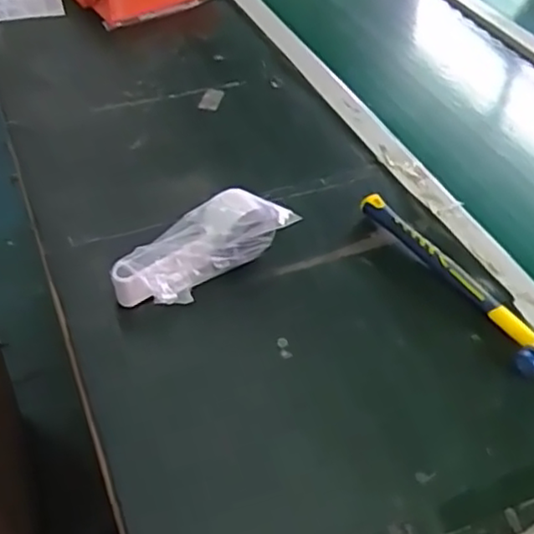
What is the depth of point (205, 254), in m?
0.61
